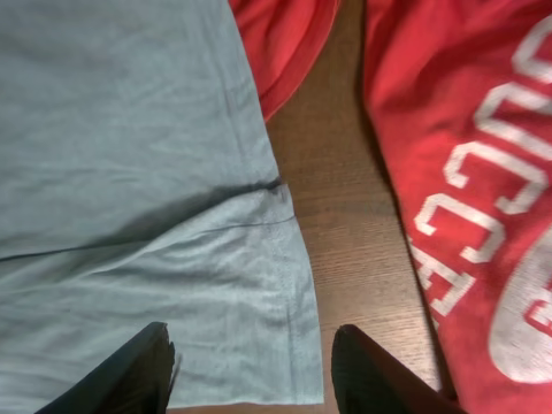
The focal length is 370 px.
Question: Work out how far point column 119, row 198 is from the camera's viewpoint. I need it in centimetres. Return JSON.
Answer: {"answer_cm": 24.6}

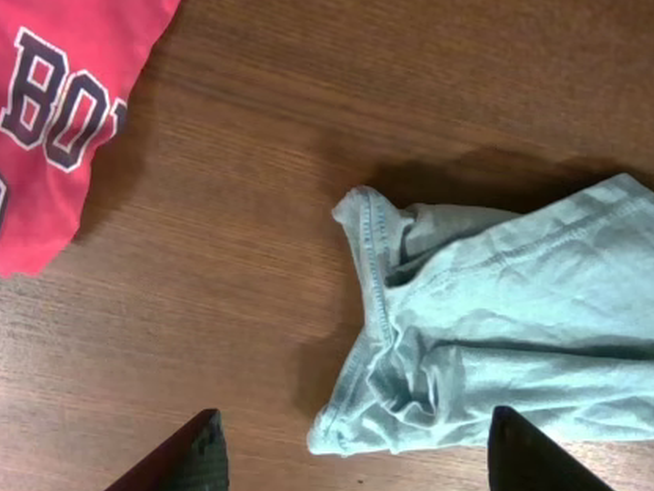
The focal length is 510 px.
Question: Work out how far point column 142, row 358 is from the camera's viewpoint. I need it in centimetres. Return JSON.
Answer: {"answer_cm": 28.3}

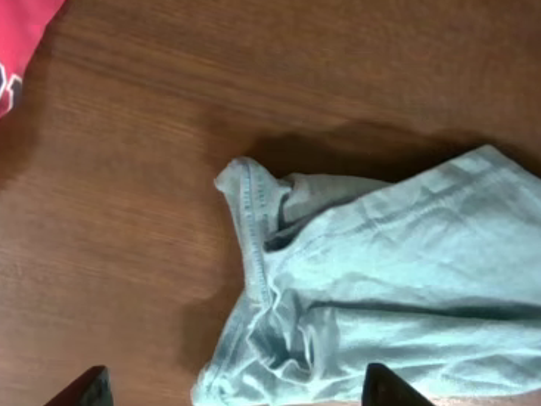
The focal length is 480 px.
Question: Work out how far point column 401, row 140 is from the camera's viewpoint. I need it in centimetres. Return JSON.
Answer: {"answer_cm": 27.1}

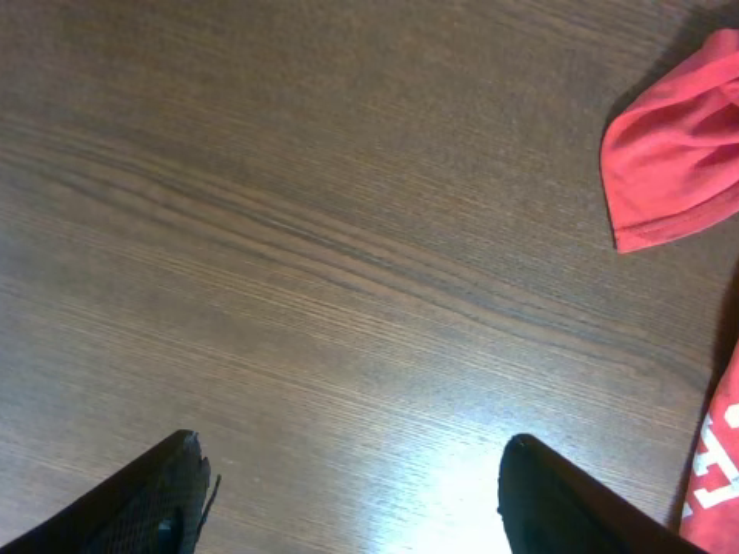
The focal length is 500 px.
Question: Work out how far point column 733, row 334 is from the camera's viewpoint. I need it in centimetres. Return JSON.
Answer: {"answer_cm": 32.5}

